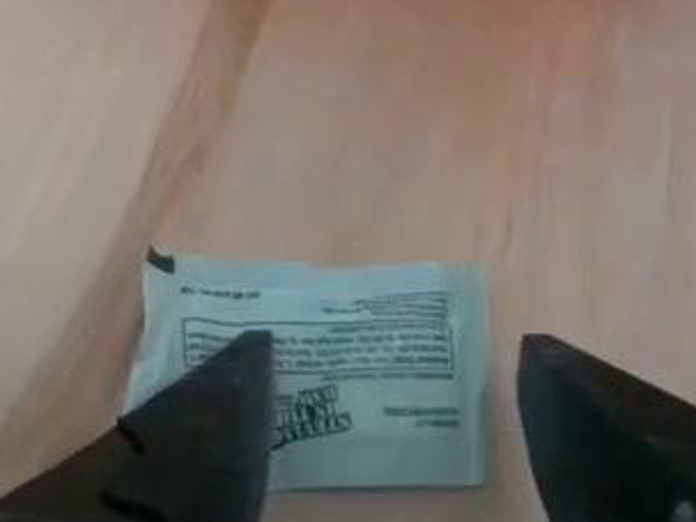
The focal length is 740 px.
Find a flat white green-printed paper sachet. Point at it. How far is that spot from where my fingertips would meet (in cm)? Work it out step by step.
Where the fingertips would meet: at (394, 365), depth ≈ 10.9 cm
Flat white green-printed paper sachet: at (313, 366), depth ≈ 10.5 cm
Forward = object depth - fingertip depth = 10.5 - 10.9 = -0.4 cm
Right of the fingertips ≈ -1.2 cm
Down from the fingertips ≈ 0.0 cm
Total distance = sqrt(forward^2 + right^2 + down^2) = sqrt((-0.4)^2 + (-1.2)^2 + 0.0^2) = 1.3 cm
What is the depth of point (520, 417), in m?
0.106
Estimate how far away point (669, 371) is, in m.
0.115
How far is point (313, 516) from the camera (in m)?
0.098
